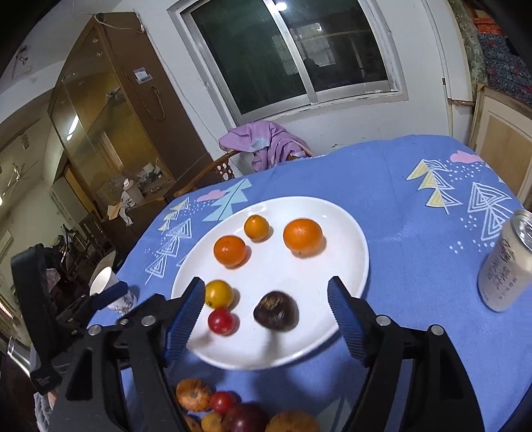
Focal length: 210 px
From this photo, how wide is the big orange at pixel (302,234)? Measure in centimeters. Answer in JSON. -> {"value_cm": 4.8}
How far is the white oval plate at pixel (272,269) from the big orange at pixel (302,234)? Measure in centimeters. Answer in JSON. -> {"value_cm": 6.3}
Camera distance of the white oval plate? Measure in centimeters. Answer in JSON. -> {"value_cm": 26.3}
